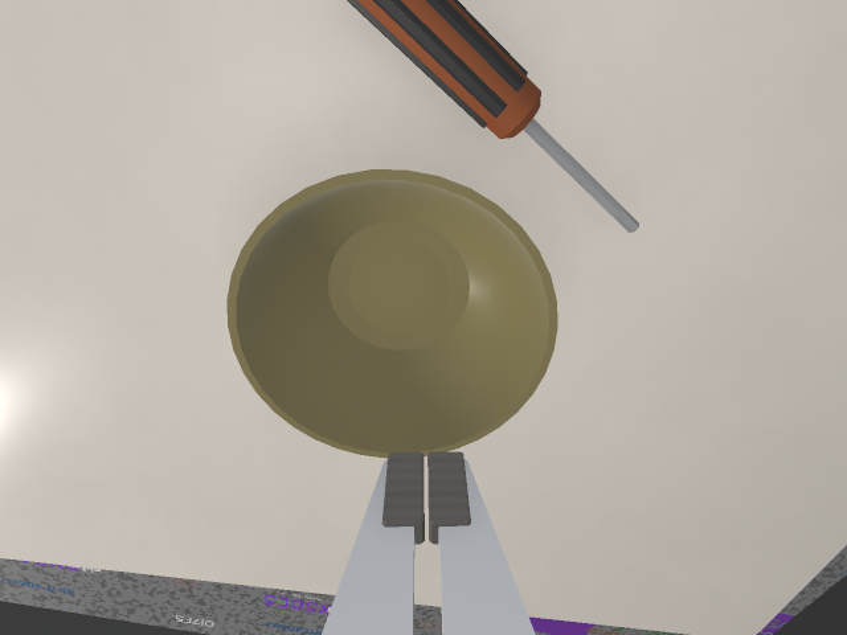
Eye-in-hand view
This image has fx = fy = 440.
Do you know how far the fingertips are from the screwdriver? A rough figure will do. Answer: 5 inches.
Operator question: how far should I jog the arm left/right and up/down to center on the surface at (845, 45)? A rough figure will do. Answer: Right: 6 inches; up: 3 inches.
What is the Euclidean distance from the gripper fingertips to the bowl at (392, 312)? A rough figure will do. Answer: 4 inches.
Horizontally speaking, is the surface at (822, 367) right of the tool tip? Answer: Yes.
